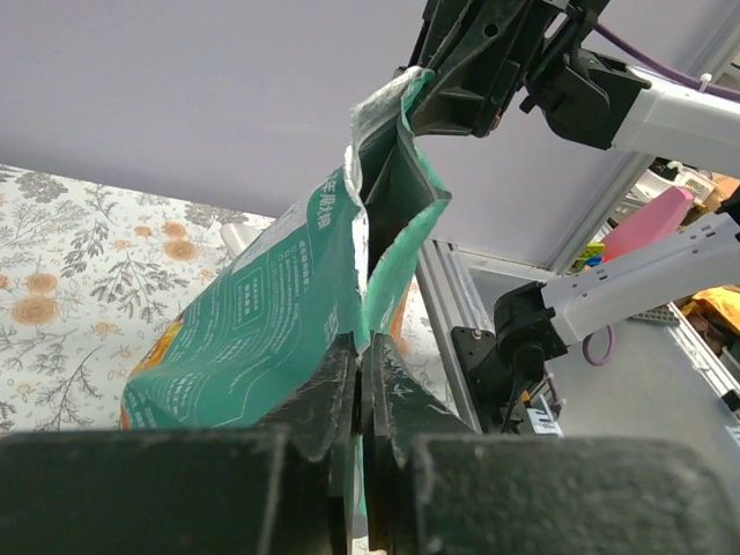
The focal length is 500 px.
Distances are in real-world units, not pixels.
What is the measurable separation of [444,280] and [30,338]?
550 millimetres

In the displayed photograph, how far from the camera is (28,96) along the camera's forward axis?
619mm

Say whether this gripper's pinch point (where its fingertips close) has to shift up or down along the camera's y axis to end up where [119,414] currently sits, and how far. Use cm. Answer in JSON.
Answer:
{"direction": "down", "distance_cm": 10.6}

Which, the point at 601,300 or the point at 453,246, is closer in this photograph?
the point at 601,300

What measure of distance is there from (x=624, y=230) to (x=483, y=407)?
23.08 inches

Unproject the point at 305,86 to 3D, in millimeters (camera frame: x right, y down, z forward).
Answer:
(-85, -255, 665)

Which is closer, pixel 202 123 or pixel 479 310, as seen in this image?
pixel 202 123

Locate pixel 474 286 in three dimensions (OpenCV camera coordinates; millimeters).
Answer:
(172, 14, 814)

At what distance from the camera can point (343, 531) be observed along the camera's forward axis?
0.062 m

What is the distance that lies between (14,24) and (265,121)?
0.298 metres

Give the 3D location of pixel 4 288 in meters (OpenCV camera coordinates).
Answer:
(-0.378, 0.011, 0.511)

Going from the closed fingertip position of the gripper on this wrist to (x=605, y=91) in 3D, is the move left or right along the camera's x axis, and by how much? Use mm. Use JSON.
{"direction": "right", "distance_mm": 181}

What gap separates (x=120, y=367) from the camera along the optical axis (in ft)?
1.612

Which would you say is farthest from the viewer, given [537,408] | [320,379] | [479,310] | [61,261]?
[479,310]

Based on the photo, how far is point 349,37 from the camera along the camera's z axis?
635 mm

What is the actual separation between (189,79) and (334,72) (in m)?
0.187

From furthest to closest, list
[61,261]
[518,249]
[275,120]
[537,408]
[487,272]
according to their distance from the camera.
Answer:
1. [518,249]
2. [487,272]
3. [275,120]
4. [537,408]
5. [61,261]

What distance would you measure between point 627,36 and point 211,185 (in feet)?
2.066

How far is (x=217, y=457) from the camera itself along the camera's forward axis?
0.032m

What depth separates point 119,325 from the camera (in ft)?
1.727

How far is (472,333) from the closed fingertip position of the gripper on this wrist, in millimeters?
571

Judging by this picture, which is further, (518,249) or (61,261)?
(518,249)

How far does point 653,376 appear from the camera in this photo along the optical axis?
0.798 metres

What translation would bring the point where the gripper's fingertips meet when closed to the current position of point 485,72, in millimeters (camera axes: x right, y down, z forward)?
(72, -146, 156)

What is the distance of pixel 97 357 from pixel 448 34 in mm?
435

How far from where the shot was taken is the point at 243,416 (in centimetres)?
18.7

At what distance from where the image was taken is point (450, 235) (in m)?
0.877
